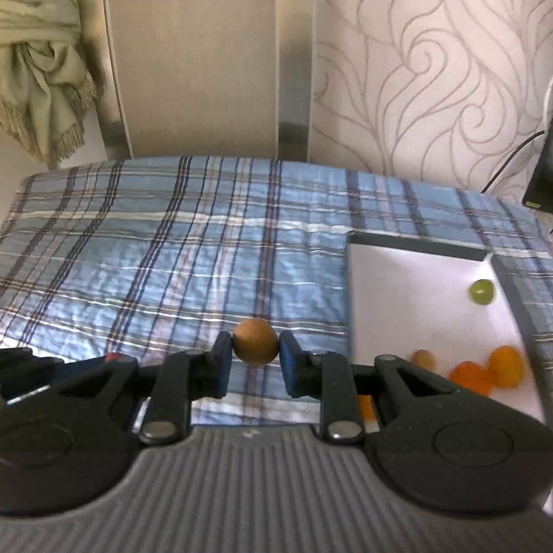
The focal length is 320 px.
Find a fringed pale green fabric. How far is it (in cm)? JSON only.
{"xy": [35, 94], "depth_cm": 36.8}
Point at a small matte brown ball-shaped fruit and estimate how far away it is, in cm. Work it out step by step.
Position in the image: (255, 347)
Opposite edges: (255, 317), (255, 365)
Span in the image = 365 − 317 = 48 px
True span ≈ 1.9 cm
Depth = focal length × true span / span in the image = 320 × 1.9 / 48 = 12.7 cm
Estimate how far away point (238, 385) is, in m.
0.226
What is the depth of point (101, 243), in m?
0.352
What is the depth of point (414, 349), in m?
0.236
